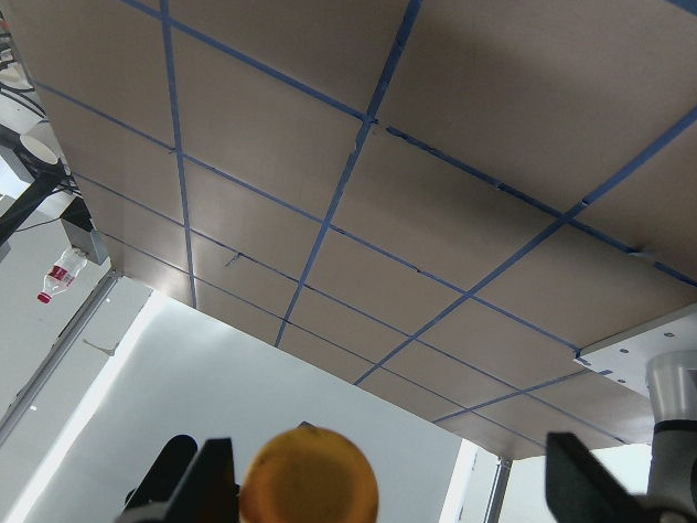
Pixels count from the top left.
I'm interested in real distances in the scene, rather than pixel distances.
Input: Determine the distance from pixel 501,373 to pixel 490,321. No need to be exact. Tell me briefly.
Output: That's roughly 20 centimetres.
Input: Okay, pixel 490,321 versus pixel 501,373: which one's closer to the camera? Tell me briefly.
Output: Pixel 490,321 is closer to the camera.
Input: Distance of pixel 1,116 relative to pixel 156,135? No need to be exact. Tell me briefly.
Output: Around 51 centimetres, point to point.
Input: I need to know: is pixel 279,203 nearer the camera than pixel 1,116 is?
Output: yes
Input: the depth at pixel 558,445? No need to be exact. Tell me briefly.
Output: I'd estimate 14 centimetres.
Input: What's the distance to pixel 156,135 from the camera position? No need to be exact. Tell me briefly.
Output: It's roughly 74 centimetres from the lens.
